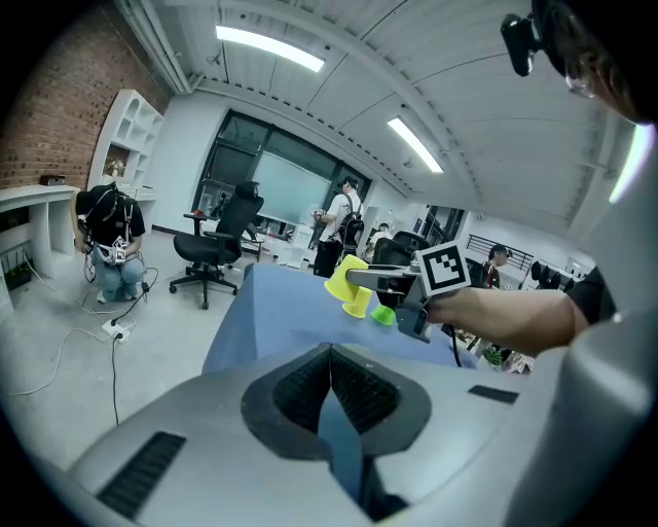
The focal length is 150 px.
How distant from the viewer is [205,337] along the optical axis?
2.927 ft

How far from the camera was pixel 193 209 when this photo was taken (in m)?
2.43

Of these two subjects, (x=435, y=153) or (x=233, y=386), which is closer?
(x=233, y=386)

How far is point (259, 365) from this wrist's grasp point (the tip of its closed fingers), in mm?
57

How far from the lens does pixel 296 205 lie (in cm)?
327.4

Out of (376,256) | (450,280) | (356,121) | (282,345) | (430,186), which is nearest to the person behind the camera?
(450,280)

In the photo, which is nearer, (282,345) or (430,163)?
(282,345)

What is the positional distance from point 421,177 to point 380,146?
1179 mm

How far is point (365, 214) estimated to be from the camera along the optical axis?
3.57m

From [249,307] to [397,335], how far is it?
1.323 ft

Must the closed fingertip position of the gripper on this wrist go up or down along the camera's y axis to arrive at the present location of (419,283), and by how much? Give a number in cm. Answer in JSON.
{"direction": "up", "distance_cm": 2.8}

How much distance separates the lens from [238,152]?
7.889ft

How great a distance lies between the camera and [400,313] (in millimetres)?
240

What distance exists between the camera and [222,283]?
141.1 centimetres

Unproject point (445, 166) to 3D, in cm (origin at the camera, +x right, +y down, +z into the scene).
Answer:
(212.2, -177.3, 207.7)

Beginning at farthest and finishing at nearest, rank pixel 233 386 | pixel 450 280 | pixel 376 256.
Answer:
pixel 376 256
pixel 450 280
pixel 233 386

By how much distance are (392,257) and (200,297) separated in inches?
68.79

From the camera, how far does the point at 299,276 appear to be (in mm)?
565

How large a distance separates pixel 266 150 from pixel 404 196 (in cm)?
357.4

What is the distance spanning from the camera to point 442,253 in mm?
182

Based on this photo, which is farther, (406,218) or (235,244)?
(406,218)

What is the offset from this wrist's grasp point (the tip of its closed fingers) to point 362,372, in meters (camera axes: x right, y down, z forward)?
(0.013, 0.008, -0.032)

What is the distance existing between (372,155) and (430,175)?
4.329ft

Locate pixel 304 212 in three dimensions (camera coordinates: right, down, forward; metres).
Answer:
(-0.423, -1.041, 2.927)

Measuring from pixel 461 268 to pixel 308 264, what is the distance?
319.4 cm

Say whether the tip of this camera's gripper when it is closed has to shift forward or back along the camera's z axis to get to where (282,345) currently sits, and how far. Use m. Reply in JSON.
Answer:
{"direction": "forward", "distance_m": 0.126}

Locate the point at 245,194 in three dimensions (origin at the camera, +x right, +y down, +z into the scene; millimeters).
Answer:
(-786, -695, 1325)
